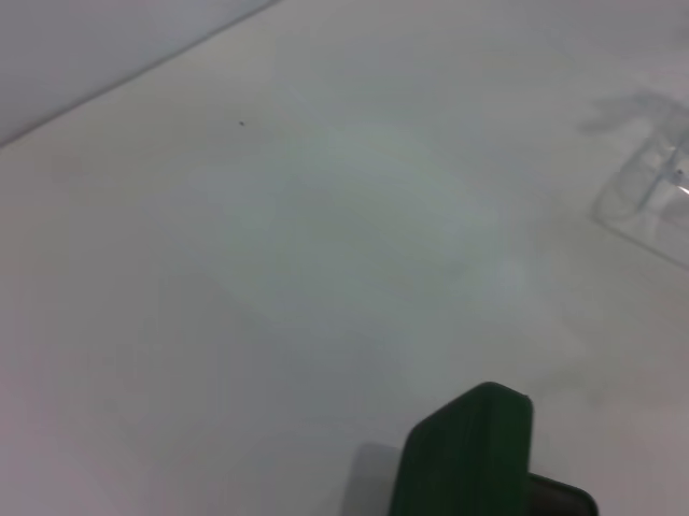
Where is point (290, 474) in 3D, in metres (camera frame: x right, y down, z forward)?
(-0.019, 0.087, 0.268)

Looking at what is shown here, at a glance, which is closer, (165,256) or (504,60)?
(165,256)

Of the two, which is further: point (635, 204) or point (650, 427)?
point (635, 204)

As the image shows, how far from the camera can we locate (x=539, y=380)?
12.09 inches

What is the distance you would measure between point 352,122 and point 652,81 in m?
0.220

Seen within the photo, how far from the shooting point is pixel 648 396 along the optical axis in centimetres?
30.9

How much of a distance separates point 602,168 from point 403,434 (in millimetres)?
218

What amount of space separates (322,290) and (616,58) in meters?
0.295

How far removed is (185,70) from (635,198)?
279 millimetres

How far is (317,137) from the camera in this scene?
386mm

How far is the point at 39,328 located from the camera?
0.295m

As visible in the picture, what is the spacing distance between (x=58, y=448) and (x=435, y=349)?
16.7 centimetres

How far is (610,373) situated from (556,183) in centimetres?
12.2

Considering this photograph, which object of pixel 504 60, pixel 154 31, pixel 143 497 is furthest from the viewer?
pixel 504 60

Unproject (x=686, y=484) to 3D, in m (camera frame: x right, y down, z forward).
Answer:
(0.150, 0.096, 0.285)

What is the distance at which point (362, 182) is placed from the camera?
0.370m

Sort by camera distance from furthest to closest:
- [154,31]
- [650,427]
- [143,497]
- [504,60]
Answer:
[504,60], [154,31], [650,427], [143,497]

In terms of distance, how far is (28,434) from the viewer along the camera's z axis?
267 millimetres

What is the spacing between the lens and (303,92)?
16.02 inches

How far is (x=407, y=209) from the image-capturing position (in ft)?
1.186

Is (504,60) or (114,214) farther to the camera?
(504,60)

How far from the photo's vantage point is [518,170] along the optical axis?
38.9 centimetres

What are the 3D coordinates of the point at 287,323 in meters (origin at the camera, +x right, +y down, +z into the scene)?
(-0.024, 0.029, 0.310)
